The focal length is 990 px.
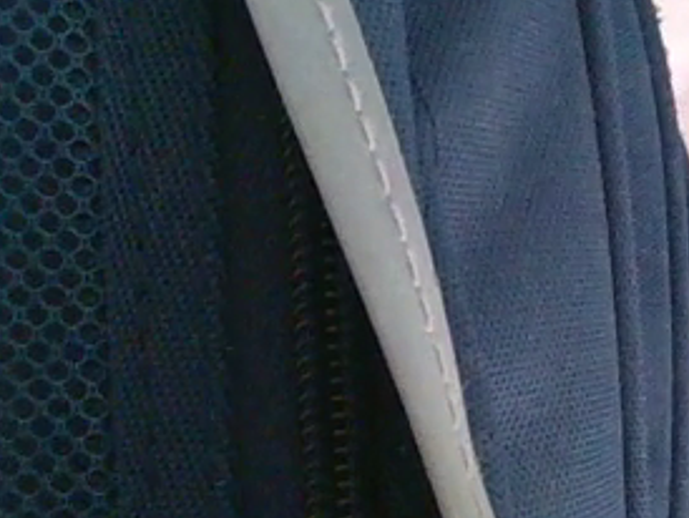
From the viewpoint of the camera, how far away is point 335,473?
9.1 cm

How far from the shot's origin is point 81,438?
0.291 feet

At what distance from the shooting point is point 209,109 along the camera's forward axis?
3.70 inches

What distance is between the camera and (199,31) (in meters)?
0.094

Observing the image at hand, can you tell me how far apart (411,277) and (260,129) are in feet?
0.099

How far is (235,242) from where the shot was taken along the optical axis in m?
0.094

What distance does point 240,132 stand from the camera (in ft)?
0.306

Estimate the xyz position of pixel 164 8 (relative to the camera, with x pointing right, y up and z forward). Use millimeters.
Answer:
(-16, 23, 93)

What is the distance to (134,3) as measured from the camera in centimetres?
9.3

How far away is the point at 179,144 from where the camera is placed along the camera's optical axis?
0.093 metres

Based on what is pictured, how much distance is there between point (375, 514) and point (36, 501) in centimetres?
2.9

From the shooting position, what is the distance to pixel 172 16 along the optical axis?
9.3 cm

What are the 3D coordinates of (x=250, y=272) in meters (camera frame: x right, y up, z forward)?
(-0.008, -0.001, 0.093)

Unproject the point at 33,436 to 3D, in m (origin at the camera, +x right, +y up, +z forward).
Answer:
(-0.025, -0.015, 0.087)
